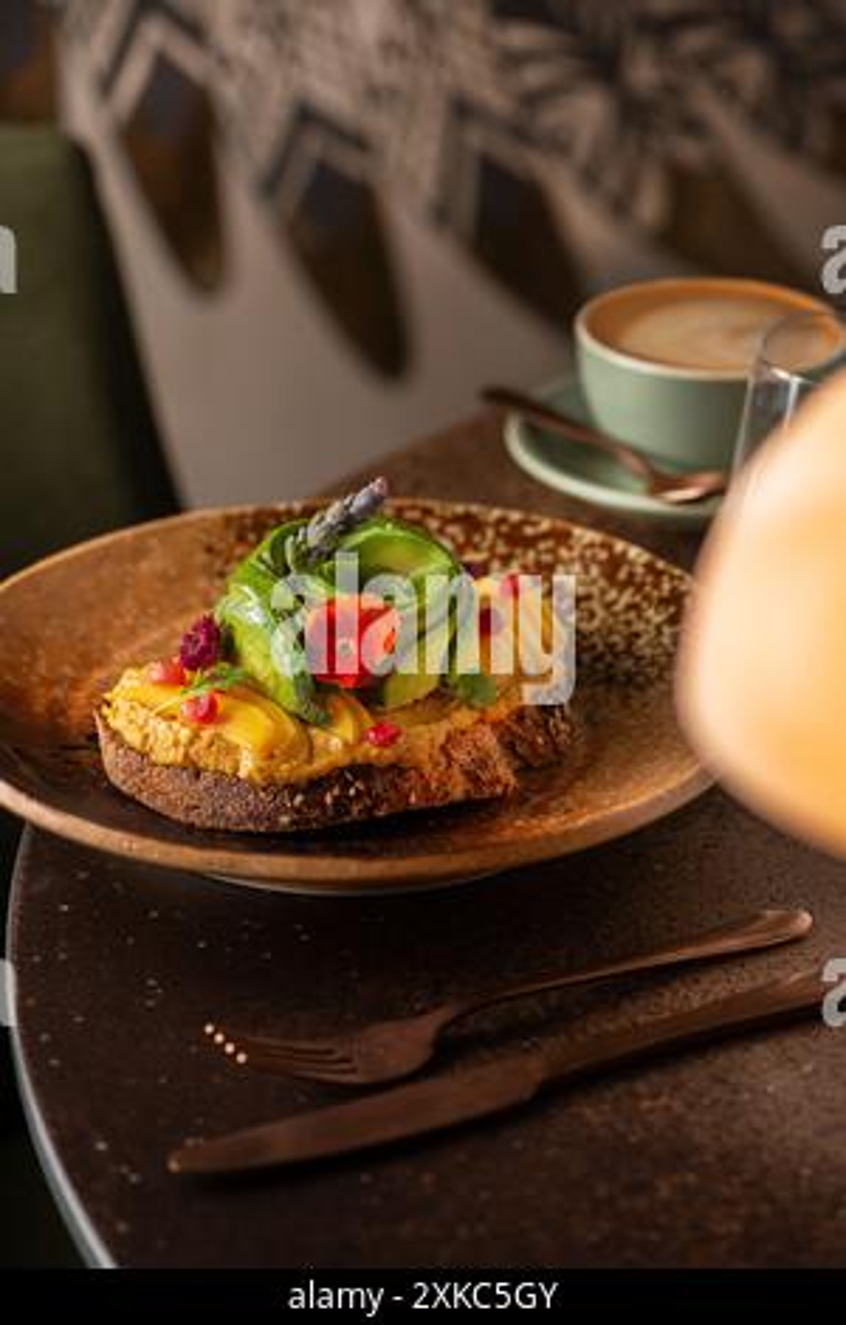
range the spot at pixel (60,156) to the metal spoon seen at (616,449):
27.8 cm
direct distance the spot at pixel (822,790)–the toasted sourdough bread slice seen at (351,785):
32.0 cm
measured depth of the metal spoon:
117.0 cm
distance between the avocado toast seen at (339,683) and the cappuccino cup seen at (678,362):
32.9 cm
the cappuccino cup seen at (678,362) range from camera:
117.6 cm
